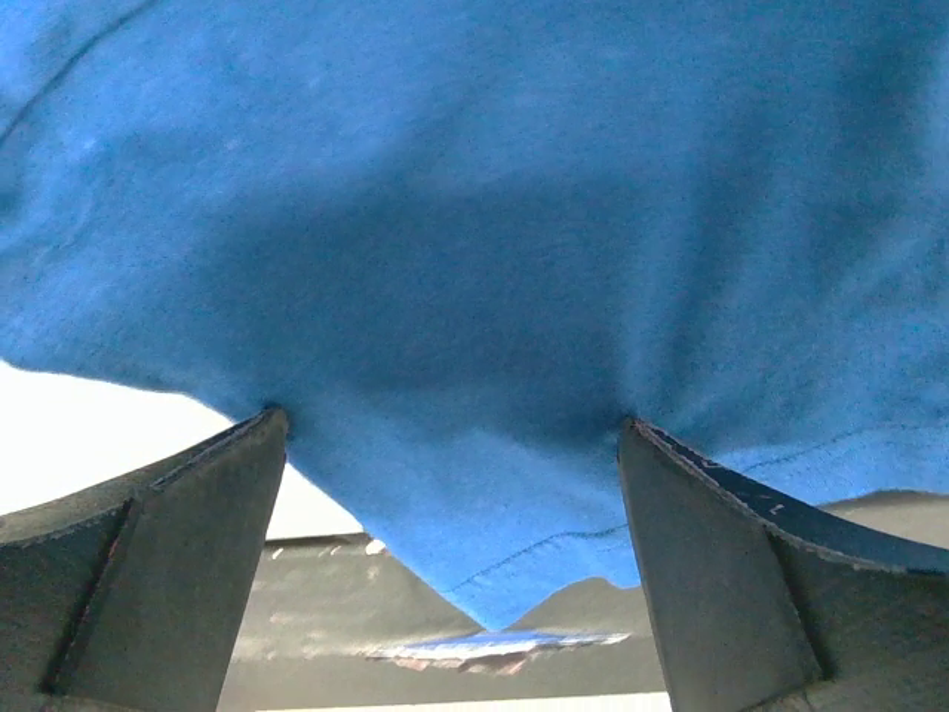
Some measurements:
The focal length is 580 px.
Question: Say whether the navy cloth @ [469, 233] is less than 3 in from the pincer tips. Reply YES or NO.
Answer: YES.

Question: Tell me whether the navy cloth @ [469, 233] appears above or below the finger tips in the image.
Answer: Above.

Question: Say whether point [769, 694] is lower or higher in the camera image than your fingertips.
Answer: Lower.

